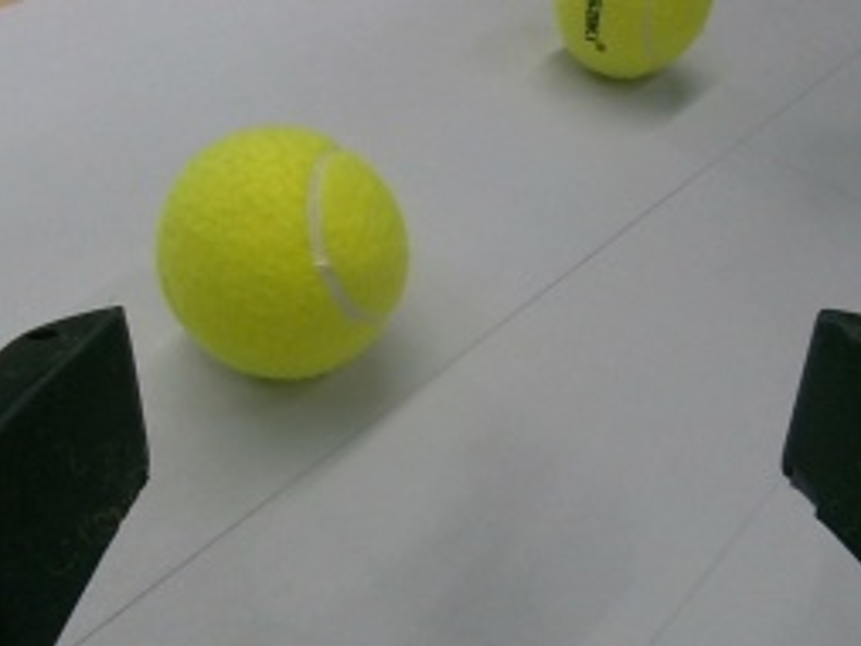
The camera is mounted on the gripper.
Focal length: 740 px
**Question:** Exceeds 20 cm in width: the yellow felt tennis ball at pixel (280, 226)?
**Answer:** no

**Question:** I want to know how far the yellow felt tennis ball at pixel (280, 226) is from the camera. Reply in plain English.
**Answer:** In this image, the depth of the yellow felt tennis ball at pixel (280, 226) is roughly 169 mm.

